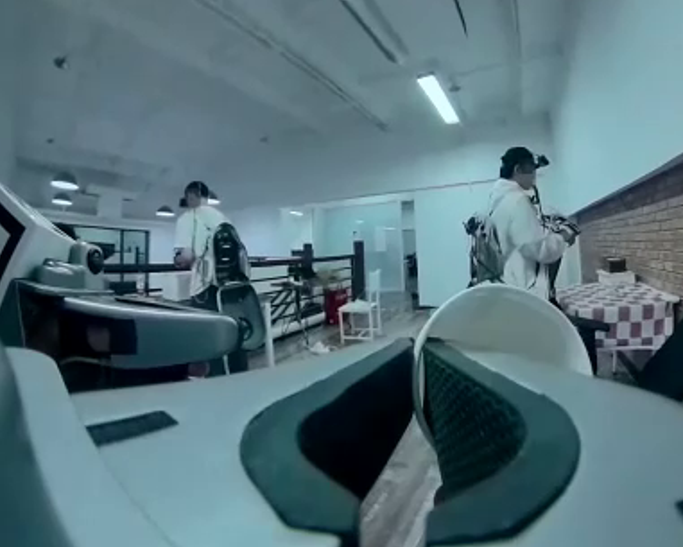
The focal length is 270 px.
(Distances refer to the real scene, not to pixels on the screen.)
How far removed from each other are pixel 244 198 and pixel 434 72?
5320 millimetres

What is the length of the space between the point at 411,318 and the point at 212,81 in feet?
14.67

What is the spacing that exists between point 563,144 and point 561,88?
75.7 cm

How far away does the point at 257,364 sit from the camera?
2.81m

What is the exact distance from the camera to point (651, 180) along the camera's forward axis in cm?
83.2

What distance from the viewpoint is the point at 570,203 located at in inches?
98.53

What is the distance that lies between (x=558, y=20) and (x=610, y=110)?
4.057 feet

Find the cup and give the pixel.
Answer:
(518, 321)

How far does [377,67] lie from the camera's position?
2713 millimetres

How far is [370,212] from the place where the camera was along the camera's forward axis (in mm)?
5167

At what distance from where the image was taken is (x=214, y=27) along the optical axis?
2119 mm

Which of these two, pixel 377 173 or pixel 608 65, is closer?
pixel 608 65

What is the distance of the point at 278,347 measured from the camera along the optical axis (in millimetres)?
3333

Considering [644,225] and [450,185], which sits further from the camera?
[450,185]

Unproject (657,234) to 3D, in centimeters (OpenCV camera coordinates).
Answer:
(177.7, -10.7, 88.5)

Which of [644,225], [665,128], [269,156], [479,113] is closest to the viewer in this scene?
[665,128]

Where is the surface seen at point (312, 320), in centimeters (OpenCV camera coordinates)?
(-41.7, 67.1, 409.2)

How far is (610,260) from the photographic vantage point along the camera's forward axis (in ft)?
4.18
